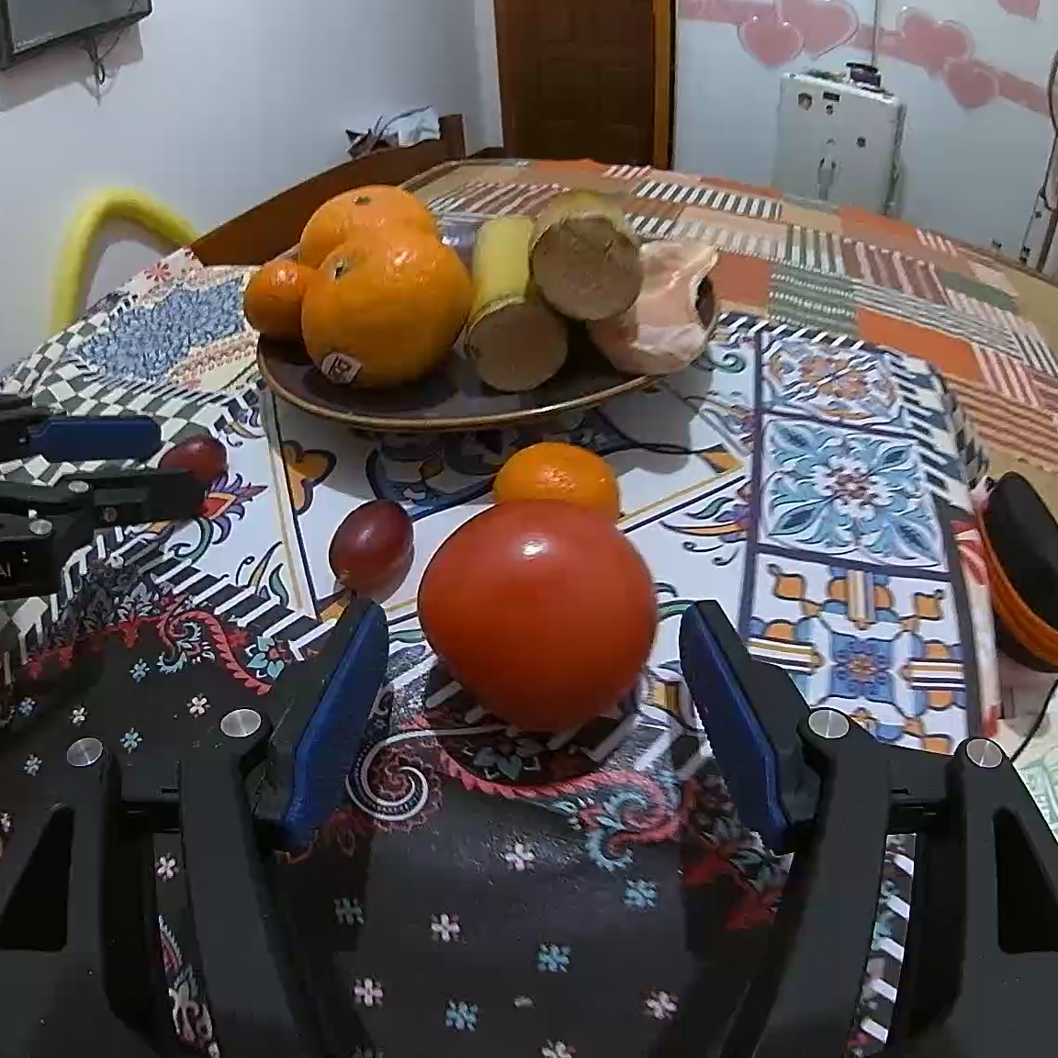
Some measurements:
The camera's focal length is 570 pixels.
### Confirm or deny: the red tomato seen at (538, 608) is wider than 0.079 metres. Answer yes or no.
No.

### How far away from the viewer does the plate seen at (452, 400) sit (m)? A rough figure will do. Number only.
0.20

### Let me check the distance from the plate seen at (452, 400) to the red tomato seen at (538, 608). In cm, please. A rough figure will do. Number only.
11

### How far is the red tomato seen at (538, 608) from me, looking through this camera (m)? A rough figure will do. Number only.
0.10

